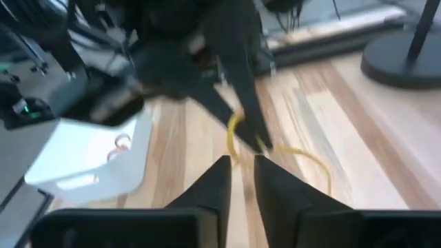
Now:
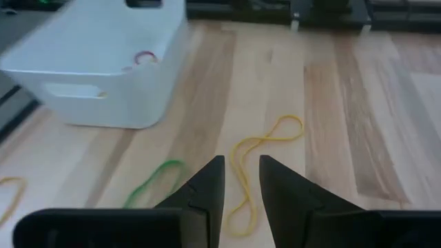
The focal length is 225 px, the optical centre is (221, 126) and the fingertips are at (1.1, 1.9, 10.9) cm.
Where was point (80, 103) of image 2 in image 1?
[83, 189]
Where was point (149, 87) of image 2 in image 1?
[127, 164]
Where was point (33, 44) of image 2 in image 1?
[41, 159]
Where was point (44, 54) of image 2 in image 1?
[50, 163]
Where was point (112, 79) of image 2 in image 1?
[102, 168]
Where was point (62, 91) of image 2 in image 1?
[69, 185]
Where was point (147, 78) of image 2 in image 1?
[125, 161]
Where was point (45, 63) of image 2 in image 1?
[51, 169]
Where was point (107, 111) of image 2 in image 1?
[103, 188]
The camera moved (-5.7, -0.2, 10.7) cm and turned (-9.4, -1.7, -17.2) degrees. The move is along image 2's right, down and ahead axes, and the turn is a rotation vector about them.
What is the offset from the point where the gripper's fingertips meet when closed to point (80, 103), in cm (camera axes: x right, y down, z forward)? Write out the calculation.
In image 1: (83, 189)
Lens distortion: small
Without the rotation = (83, 189) rotated by (9.4, 1.7, 17.2) degrees = (88, 110)
Shift in x = 88 - 80 = 8 px, too small to triangulate
Estimated depth ≈ 21.5 cm
Right of the camera = (x - centre x) * depth / focal length = (80 - 221) * 21.5 / 225 = -13.5 cm
Down from the camera = (y - centre y) * depth / focal length = (103 - 126) * 21.5 / 225 = -2.2 cm
Offset = (right, down, depth) - fingertips = (-13.5, -2.2, 21.5) - (1.1, 1.9, 10.9) = (-14.6, -4.1, 10.6) cm
Between the fingers? no
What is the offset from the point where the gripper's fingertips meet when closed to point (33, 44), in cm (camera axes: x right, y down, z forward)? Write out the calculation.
In image 1: (41, 159)
Lens distortion: small
Without the rotation = (41, 159) rotated by (9.4, 1.7, 17.2) degrees = (54, 69)
Shift in y = 69 - 44 = 25 px
Pixels from centre = 69 - 126 = -57 px
Depth = (focal length * move down - pixels from centre * move ahead) / shift = (225 * (-0.2) - (-57) * 10.7) / 25 = (-45 - (-609.9)) / 25 = 564.9 / 25 = 22.6 cm
Right of the camera ≈ -19.2 cm
Down from the camera ≈ -8.3 cm
Offset = (right, down, depth) - fingertips = (-19.2, -8.3, 22.6) - (1.1, 1.9, 10.9) = (-20.3, -10.2, 11.7) cm
Between the fingers? no
